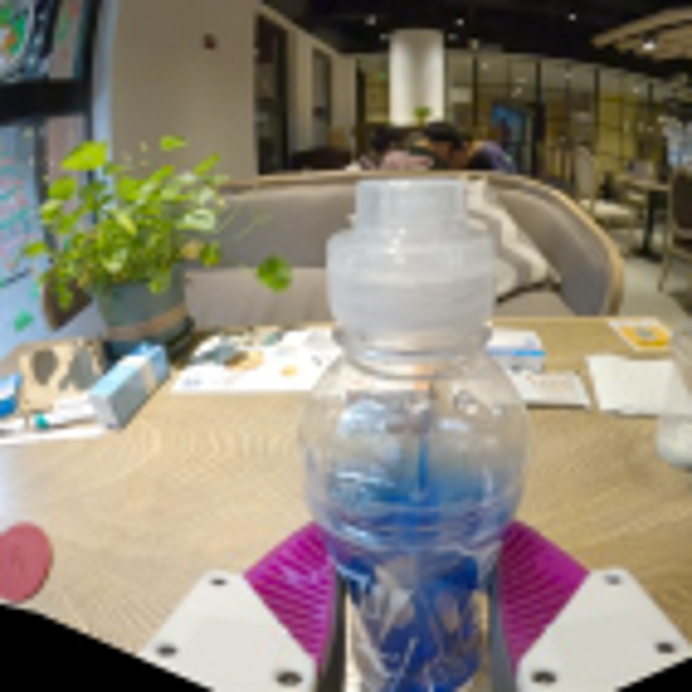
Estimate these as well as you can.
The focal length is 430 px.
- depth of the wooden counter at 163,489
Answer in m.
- Around 0.331 m
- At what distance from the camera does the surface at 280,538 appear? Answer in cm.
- Around 28.5 cm
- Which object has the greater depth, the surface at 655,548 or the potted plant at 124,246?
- The potted plant at 124,246
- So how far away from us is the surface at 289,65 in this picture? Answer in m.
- Around 3.936 m
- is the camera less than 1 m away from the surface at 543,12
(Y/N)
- N
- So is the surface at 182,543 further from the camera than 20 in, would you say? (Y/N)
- N
